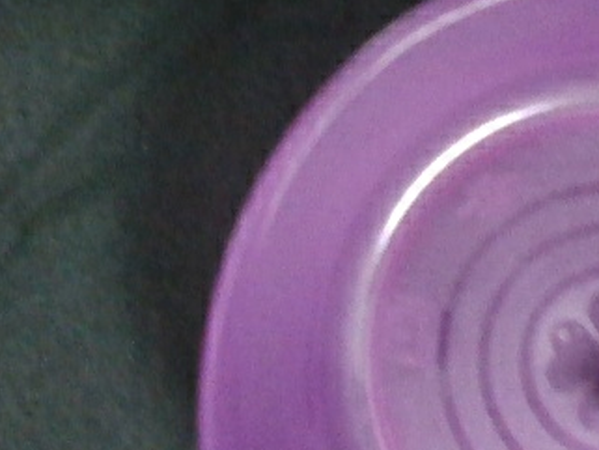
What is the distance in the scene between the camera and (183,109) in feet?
0.619

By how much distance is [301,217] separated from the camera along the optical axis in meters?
0.154

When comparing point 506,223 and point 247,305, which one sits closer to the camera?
point 247,305

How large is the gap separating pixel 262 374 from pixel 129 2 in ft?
0.230

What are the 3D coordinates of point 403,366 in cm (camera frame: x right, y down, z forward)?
(1.7, 2.3, 18.3)

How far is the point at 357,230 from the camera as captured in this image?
177 millimetres

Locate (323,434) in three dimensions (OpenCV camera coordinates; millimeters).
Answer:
(4, 32, 175)

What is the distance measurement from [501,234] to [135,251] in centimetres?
6.0

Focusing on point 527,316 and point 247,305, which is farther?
point 527,316

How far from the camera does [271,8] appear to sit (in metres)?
0.187

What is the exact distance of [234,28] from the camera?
0.187 metres

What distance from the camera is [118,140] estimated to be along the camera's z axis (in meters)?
0.190

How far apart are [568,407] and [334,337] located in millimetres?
40

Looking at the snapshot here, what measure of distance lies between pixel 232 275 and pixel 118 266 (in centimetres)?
5.4

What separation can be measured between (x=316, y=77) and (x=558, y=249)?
0.160 ft

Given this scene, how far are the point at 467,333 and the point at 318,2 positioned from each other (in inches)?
2.34

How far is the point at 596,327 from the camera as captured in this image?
18.1 cm

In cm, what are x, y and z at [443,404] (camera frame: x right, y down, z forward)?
(2.3, 2.9, 18.3)

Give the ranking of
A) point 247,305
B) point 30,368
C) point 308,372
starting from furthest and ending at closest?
1. point 30,368
2. point 308,372
3. point 247,305

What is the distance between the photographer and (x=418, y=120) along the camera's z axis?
16.8 centimetres

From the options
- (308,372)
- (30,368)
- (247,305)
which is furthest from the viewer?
(30,368)

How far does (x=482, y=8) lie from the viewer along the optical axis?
0.467 ft

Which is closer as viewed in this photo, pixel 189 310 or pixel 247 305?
pixel 247 305
